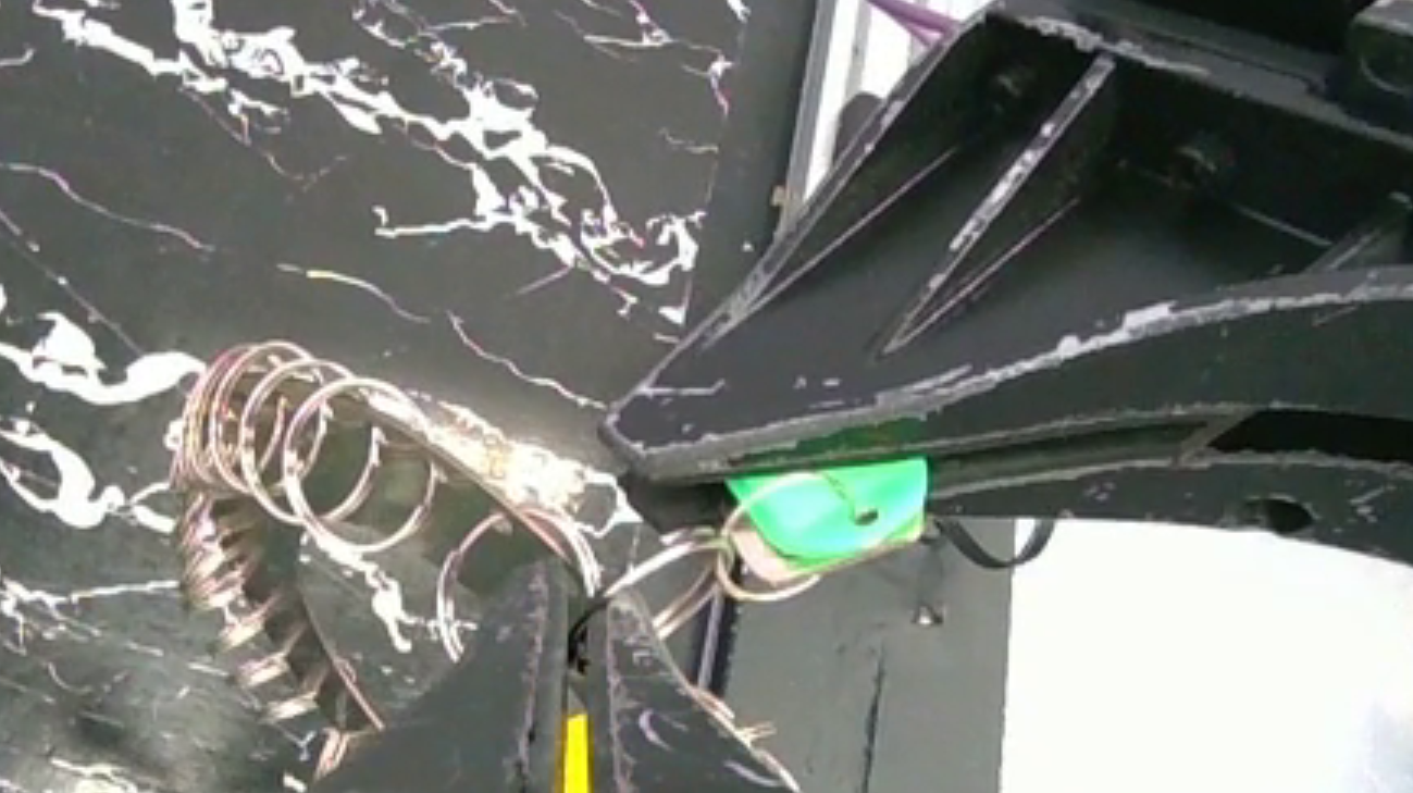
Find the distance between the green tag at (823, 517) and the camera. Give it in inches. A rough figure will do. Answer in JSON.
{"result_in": 6}
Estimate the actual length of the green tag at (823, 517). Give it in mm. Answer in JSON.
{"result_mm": 20}
